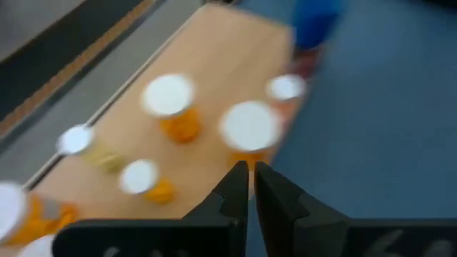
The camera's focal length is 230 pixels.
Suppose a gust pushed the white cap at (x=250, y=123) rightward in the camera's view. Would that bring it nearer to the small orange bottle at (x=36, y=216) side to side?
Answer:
no
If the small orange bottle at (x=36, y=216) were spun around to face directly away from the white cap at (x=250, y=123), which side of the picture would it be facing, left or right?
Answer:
left
